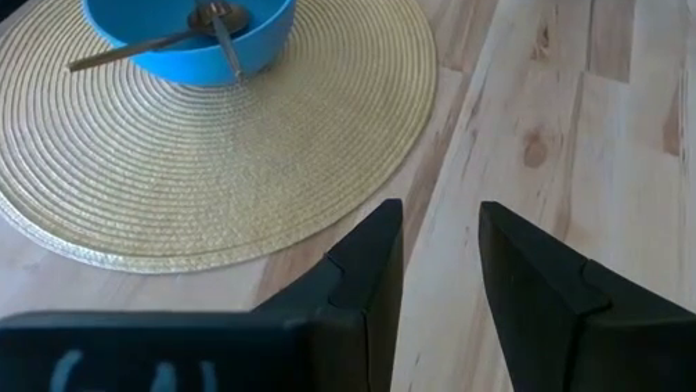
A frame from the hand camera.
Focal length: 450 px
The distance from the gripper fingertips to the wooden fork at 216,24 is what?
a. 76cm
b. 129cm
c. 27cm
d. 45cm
c
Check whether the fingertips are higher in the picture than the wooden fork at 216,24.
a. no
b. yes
a
